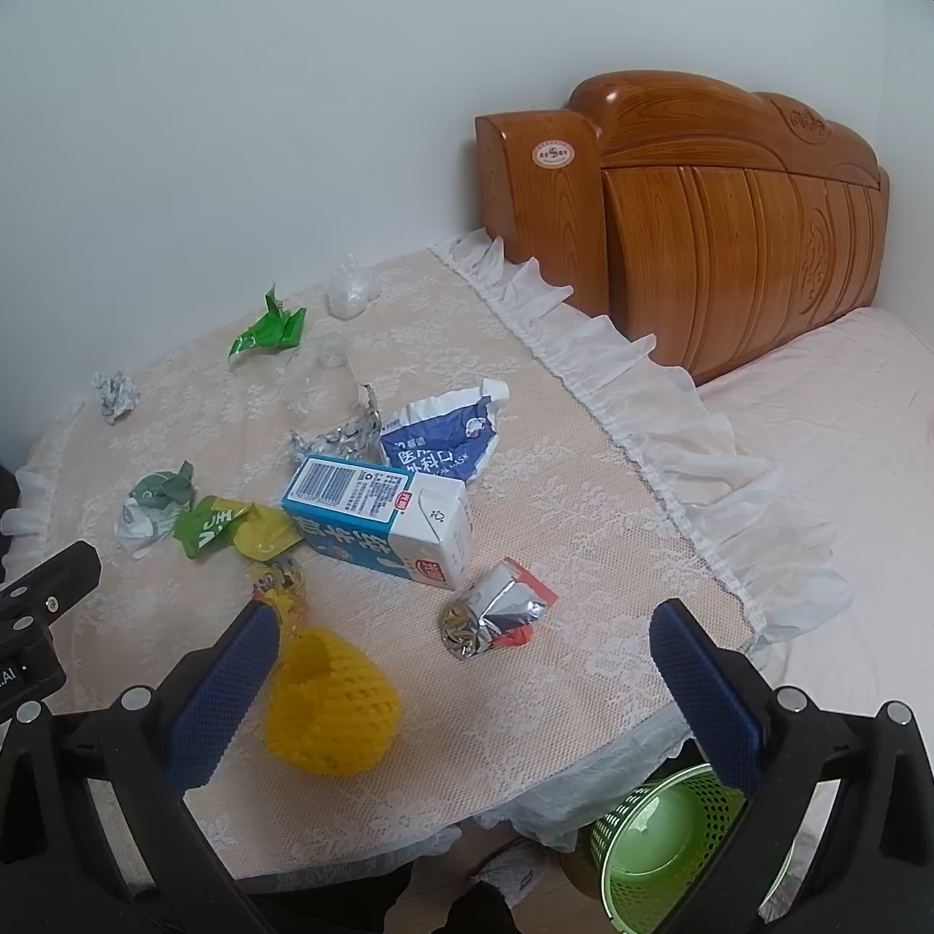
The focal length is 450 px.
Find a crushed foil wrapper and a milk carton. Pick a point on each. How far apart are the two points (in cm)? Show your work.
Crushed foil wrapper: at (494, 611), depth ≈ 23.1 cm
Milk carton: at (378, 524), depth ≈ 23.4 cm
Offset across the image ≈ 7.7 cm
Depth offset = 23.4 - 23.1 = 0.3 cm
Total distance = √(offset across the image² + depth offset²) = √(7.7² + 0.3²) = 7.7 cm
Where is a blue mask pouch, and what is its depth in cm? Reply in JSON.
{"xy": [440, 440], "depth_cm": 29.5}
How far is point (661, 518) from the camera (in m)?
0.286
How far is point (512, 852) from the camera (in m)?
0.732
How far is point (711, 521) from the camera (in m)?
0.271
